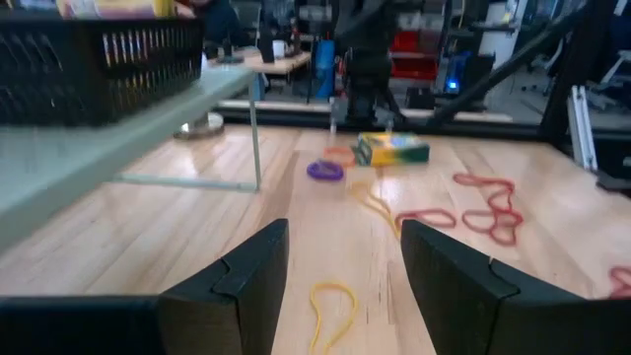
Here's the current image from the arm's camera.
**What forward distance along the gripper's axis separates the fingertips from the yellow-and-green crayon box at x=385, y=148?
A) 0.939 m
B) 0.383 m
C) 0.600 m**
B

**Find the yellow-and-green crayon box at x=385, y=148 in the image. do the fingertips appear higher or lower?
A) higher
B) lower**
B

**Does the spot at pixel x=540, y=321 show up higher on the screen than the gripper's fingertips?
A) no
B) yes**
A

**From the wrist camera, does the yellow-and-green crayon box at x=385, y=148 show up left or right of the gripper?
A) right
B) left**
A

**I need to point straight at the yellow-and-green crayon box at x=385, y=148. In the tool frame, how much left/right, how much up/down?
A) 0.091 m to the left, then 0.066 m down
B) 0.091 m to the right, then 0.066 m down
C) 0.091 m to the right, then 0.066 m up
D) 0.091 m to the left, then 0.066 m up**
B

